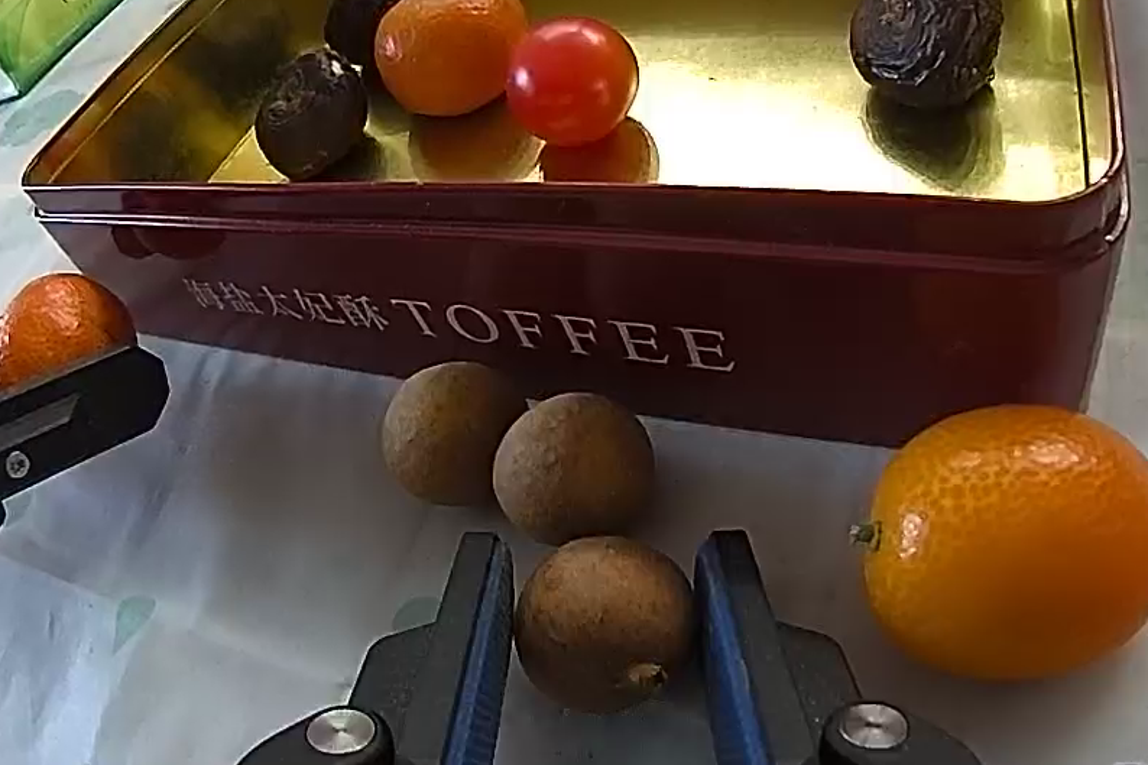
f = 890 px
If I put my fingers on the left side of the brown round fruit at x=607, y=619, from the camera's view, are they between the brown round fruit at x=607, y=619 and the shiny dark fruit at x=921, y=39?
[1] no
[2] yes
1

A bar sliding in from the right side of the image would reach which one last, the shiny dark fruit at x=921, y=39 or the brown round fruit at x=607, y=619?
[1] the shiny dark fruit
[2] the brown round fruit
2

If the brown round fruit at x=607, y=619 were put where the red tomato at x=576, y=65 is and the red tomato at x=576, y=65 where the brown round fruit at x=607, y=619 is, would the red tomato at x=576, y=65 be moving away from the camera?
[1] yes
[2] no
2

